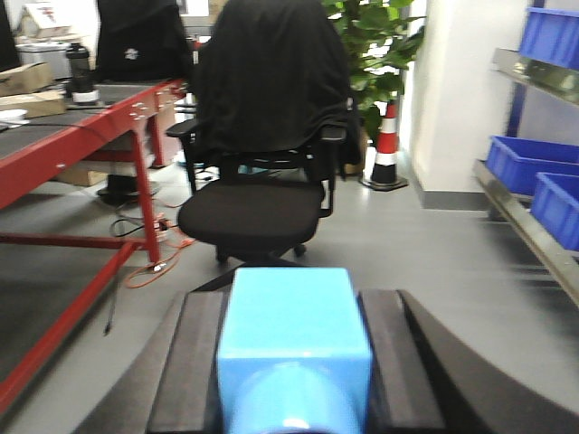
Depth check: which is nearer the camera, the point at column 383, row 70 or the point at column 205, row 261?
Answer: The point at column 205, row 261.
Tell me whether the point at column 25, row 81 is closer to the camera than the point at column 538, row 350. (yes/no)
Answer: No.
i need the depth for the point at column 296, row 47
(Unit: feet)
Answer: 5.4ft.
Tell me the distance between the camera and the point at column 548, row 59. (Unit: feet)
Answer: 5.2ft.
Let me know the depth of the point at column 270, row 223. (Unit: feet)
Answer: 4.9ft.
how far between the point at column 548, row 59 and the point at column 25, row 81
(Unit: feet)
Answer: 6.4ft.
